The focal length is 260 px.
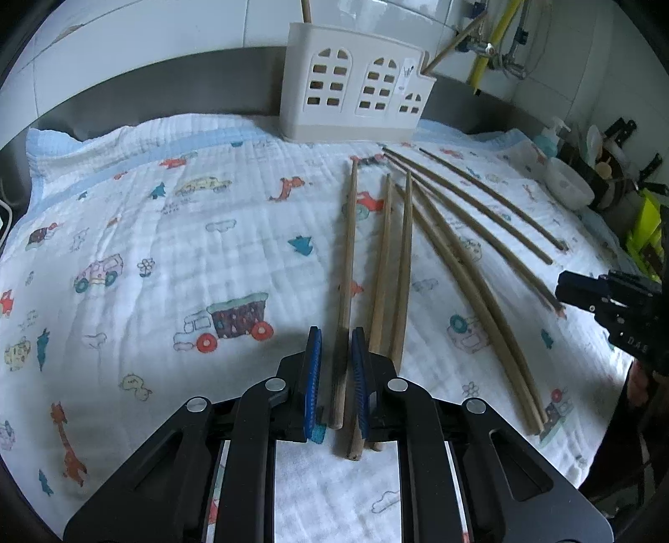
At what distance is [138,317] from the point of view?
0.114 metres

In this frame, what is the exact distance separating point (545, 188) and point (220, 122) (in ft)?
1.848

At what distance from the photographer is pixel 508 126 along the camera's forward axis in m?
0.491

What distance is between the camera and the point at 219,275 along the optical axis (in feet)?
0.466

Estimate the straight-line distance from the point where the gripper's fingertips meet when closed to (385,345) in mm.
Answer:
26

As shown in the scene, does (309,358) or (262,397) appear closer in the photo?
(262,397)

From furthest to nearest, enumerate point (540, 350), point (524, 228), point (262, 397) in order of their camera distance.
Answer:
point (524, 228), point (540, 350), point (262, 397)

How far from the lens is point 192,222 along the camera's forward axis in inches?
6.51

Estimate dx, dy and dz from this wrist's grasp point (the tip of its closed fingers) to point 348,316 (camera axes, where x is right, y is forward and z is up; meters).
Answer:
(0.006, 0.009, 0.009)

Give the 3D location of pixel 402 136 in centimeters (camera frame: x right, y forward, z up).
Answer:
(9.1, 31.8, 18.7)

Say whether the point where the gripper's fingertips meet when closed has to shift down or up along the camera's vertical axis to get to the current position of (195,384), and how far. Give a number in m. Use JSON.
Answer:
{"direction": "down", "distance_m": 0.020}

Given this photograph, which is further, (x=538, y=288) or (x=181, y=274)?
(x=538, y=288)

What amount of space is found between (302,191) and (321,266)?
8.1 cm

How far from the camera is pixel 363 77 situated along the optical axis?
0.222 m

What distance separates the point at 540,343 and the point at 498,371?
2.20 inches

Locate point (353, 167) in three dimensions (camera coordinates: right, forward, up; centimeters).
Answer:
(1.6, 24.3, 10.2)

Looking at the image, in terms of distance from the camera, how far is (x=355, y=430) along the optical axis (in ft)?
0.328

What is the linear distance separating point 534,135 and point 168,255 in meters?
0.749

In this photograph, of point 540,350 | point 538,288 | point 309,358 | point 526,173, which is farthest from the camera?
point 526,173

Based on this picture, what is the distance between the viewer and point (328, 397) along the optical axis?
0.363 feet

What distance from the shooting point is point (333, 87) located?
0.739 ft

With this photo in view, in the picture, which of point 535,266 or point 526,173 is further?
point 526,173

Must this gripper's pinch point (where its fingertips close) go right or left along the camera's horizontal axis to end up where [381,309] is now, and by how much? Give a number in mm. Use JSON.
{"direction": "right", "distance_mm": 25}

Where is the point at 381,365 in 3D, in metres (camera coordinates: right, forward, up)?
(0.016, 0.090, -0.035)

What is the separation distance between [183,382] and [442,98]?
54.8 cm

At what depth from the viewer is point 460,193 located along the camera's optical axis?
0.249 m

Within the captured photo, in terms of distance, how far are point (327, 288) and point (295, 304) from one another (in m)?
0.022
